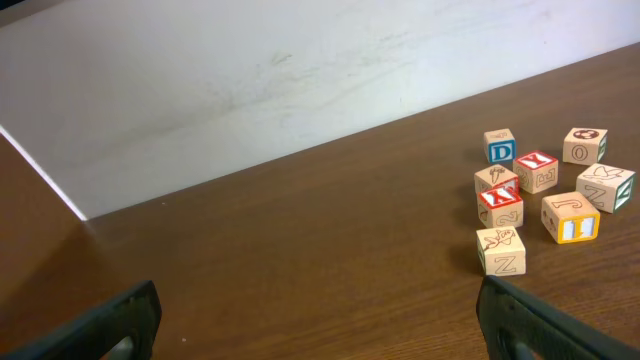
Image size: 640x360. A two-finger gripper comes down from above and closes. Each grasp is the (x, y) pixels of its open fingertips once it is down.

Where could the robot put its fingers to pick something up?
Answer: [[533, 231], [614, 233]]

